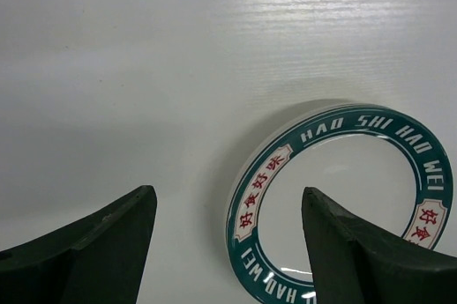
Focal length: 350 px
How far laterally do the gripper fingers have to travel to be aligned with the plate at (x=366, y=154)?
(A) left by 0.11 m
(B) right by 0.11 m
(B) right by 0.11 m
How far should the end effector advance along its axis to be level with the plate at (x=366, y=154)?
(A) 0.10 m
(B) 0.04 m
(A) 0.10 m
